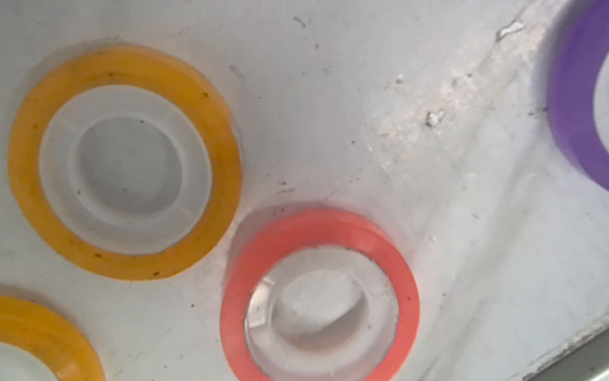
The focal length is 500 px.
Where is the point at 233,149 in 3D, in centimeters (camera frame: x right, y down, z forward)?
(-1.7, -0.9, 11.7)

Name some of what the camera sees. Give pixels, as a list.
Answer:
- red tape ring [233,312]

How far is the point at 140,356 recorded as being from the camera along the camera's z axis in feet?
0.474

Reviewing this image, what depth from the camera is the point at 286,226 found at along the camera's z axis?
0.423 ft

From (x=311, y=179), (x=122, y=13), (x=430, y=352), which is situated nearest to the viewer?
(x=122, y=13)

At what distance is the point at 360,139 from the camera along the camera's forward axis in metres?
0.122

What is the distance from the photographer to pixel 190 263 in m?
0.126

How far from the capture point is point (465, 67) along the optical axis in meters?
0.117

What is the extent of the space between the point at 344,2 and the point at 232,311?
0.080 meters

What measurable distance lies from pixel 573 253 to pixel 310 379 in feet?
0.259

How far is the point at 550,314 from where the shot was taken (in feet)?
0.487

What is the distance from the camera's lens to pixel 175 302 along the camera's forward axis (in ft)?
0.452

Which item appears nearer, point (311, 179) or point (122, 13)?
point (122, 13)

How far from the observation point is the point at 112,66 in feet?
0.346

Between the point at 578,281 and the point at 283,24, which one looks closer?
the point at 283,24

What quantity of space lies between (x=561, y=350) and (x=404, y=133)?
81 mm

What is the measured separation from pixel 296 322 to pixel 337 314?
0.45 inches

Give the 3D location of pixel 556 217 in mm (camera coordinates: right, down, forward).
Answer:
(66, 6, 136)
